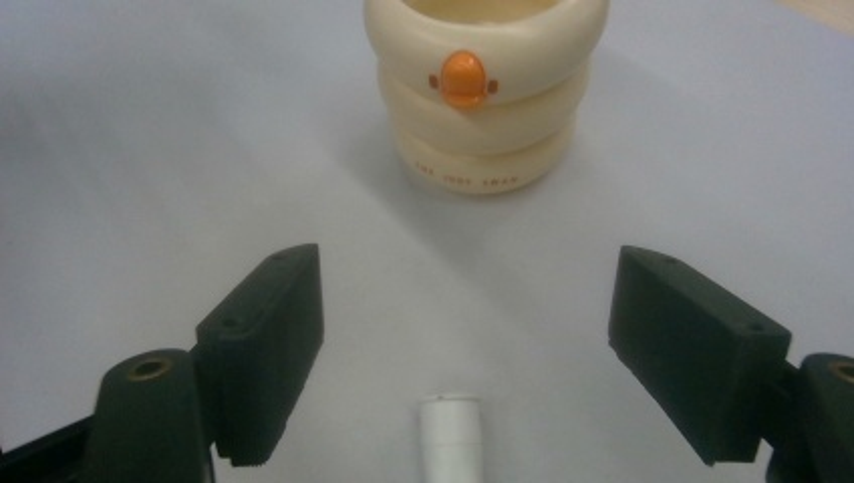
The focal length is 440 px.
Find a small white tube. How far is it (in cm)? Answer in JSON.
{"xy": [452, 447], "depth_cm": 16.4}
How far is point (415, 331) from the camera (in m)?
0.21
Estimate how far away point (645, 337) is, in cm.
8.5
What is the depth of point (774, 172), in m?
0.24
